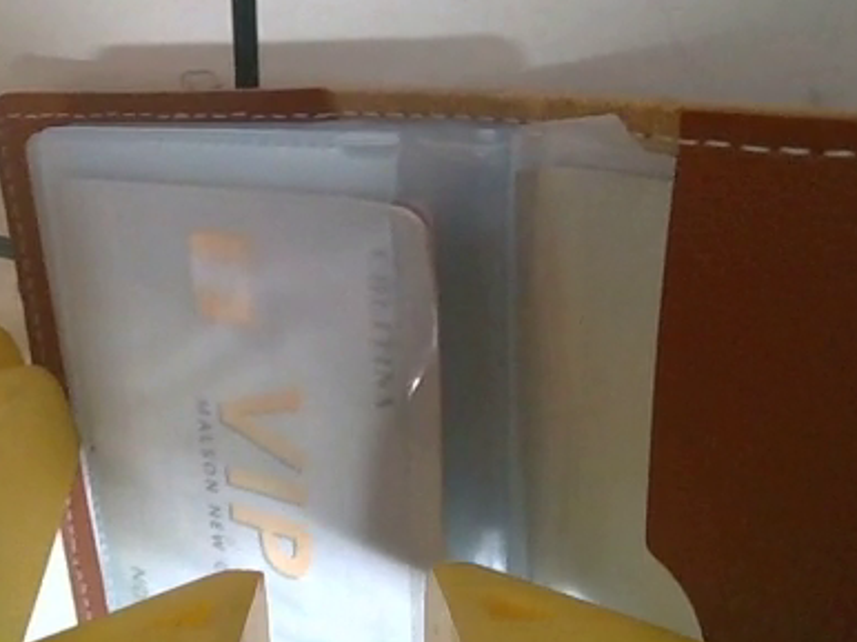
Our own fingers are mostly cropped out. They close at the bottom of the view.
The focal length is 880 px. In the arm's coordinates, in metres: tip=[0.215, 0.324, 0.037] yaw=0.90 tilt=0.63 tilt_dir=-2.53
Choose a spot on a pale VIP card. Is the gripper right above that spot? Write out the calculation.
Pale VIP card: pixel (283, 394)
Spot straight below the gripper: (399, 562)
Error right in the image: about -0.016 m
Error up in the image: about 0.018 m
Image right, in the arm's axes = (cos(yaw), sin(yaw)) = (cos(0.90), sin(0.90)) = (0.622, 0.783)
Image up, in the arm's axes = (-sin(yaw), cos(yaw)) = (-0.783, 0.622)
Move = error right * image right + error up * image up = -0.016 * (0.622, 0.783) + 0.018 * (-0.783, 0.622) = (-0.024, -0.001) m
New position = tip + move = (0.215, 0.324) + (-0.024, -0.001) = (0.191, 0.323) m
Distance to move = sqrt((-0.024)^2 + (-0.001)^2) = 0.024 m
Lined up (within 0.02 m)? 0.024 >= 0.02, so no
